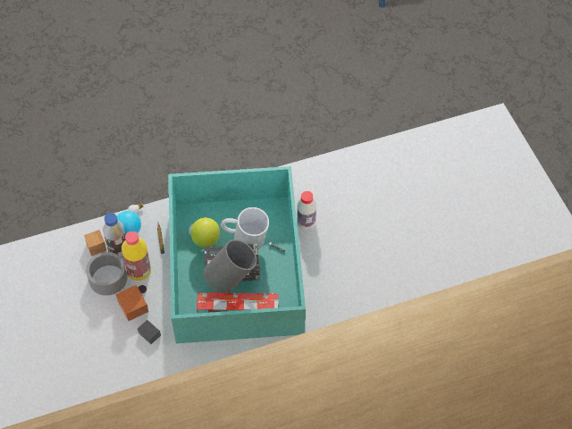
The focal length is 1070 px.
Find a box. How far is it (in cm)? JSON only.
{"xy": [132, 303], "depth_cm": 249.6}
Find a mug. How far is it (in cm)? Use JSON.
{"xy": [249, 226], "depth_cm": 259.8}
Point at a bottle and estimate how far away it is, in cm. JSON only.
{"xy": [307, 211], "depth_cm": 258.8}
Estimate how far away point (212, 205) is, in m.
2.694
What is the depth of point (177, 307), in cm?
248.4
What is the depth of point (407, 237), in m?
2.642
